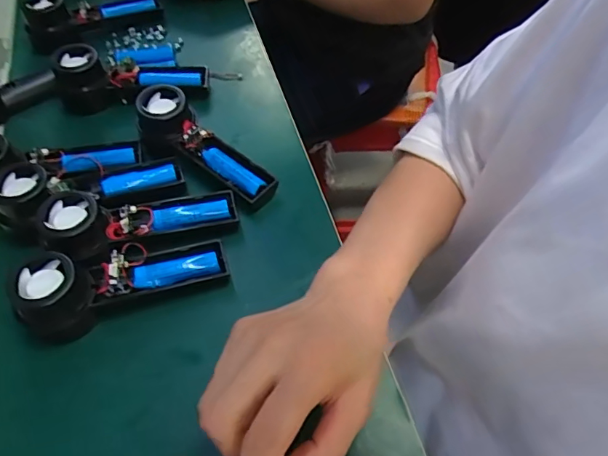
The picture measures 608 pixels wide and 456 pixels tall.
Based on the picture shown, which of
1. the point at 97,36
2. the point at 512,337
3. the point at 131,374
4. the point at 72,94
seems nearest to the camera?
the point at 512,337

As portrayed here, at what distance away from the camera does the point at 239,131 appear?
52.3 cm

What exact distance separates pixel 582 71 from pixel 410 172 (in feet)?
0.486

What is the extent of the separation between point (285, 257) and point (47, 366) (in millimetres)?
204

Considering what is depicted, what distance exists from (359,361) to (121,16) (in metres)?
0.566

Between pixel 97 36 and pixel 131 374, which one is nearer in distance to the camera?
pixel 131 374

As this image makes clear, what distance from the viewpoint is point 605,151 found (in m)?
0.233

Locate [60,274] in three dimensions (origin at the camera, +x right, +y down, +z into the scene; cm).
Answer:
(-18.5, 3.5, 37.2)

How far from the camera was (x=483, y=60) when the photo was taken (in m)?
0.365

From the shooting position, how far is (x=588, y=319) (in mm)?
225

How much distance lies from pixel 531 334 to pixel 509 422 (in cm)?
6.0

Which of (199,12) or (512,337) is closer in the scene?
(512,337)

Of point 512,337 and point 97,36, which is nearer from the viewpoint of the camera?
point 512,337

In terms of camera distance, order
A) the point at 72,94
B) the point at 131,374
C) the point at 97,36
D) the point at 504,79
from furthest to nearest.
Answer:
the point at 97,36 → the point at 72,94 → the point at 131,374 → the point at 504,79

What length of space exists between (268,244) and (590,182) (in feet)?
0.869

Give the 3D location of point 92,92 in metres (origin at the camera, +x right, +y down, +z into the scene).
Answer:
(-0.230, -0.146, 0.533)

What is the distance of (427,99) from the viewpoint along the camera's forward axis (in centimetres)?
90.3

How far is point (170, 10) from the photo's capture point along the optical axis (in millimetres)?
640

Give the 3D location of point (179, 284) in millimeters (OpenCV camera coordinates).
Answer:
(-101, 45, 394)

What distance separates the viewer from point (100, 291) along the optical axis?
397 millimetres

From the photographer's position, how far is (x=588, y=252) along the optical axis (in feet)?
0.763

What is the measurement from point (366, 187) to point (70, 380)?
1086mm

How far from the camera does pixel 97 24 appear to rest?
0.624m
